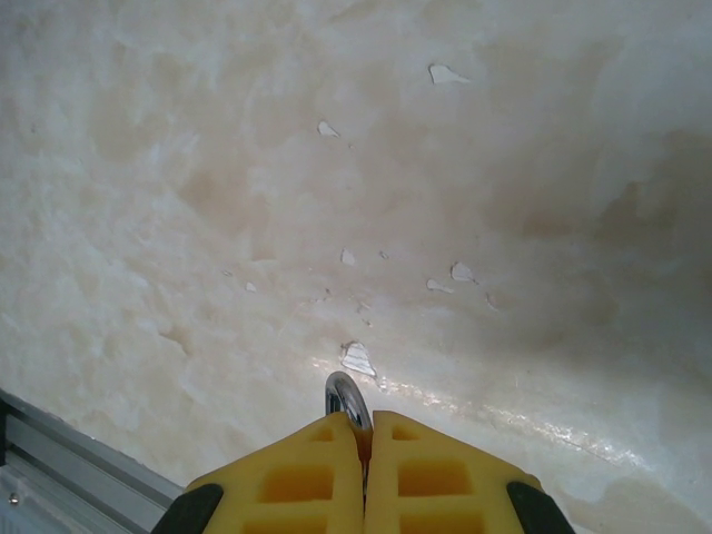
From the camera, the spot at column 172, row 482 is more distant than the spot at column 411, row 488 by 17cm.
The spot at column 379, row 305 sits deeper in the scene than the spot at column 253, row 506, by 12cm.
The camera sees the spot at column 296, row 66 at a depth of 19cm.
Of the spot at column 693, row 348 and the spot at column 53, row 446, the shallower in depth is the spot at column 693, row 348.
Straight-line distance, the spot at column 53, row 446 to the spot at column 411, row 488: 33cm.
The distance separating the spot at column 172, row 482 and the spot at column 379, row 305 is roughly 17cm.
